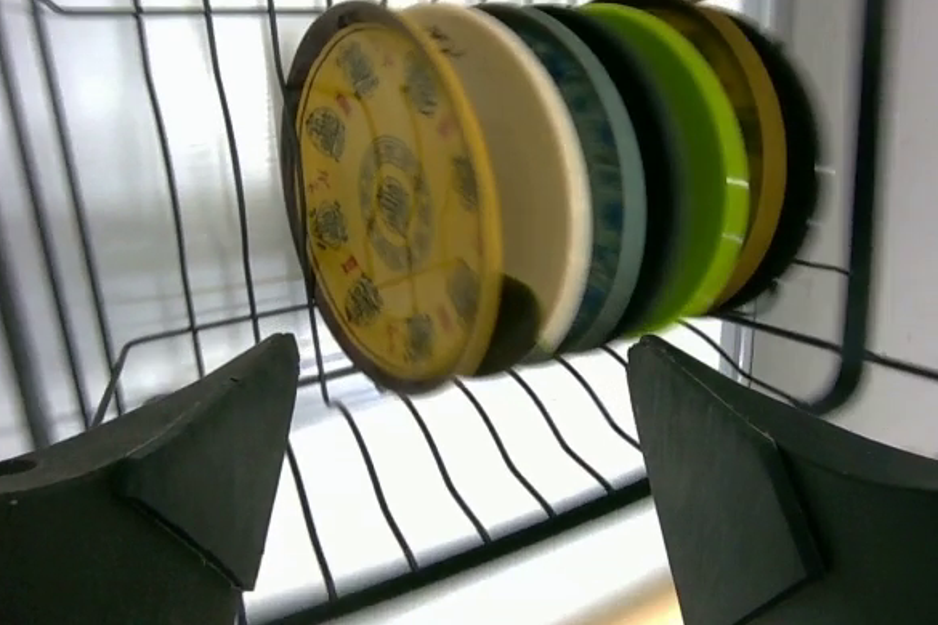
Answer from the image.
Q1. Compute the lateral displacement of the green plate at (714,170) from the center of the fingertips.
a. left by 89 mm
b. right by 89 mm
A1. b

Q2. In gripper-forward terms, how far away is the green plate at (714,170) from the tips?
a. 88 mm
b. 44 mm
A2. a

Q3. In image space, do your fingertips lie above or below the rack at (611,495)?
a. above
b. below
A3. a

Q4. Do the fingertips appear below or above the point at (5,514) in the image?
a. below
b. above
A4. b

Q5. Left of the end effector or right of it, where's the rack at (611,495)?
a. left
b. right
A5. b

